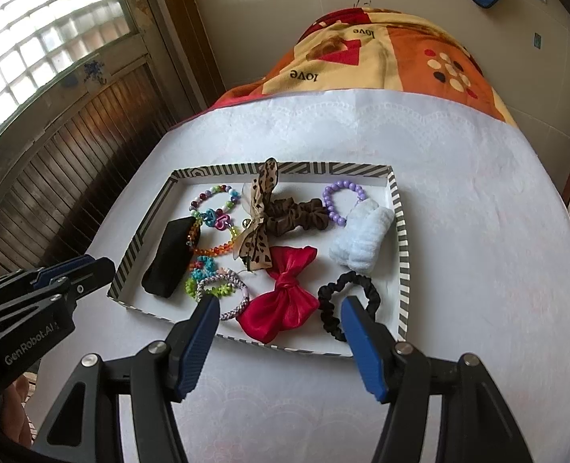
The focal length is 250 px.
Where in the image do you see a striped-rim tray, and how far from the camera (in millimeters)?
(403,243), 225 millimeters

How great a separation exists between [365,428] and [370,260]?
6.25 inches

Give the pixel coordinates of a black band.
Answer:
[169,259]

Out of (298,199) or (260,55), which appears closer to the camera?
(298,199)

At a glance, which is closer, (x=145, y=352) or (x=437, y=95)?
(x=145, y=352)

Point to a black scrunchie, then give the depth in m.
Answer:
[371, 291], 0.213 m

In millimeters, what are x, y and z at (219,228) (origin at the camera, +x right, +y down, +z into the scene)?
(-85, -4, 311)

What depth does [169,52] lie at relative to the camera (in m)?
0.52

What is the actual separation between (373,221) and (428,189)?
134mm

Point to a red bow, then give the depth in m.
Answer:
(285,295), 0.225 m

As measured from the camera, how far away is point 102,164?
0.45 meters

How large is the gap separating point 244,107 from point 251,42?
1.279ft

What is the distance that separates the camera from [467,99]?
0.31m

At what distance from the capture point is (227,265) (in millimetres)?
278

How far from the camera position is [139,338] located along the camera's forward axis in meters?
0.24

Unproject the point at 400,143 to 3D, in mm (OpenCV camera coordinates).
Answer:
(173, -132, 318)

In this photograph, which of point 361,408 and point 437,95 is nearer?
point 361,408

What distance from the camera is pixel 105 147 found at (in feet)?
1.44

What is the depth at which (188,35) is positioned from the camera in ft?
1.71

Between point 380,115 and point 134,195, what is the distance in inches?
17.98

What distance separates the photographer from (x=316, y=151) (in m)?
0.35

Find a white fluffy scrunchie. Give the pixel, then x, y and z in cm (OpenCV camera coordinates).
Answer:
(363, 243), at (7.4, 1.1, 22.2)
